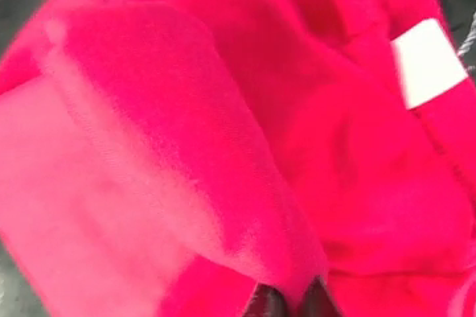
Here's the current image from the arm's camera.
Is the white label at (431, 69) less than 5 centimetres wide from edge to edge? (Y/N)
Y
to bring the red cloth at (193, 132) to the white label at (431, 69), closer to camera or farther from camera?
farther
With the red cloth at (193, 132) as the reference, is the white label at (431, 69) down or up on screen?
up
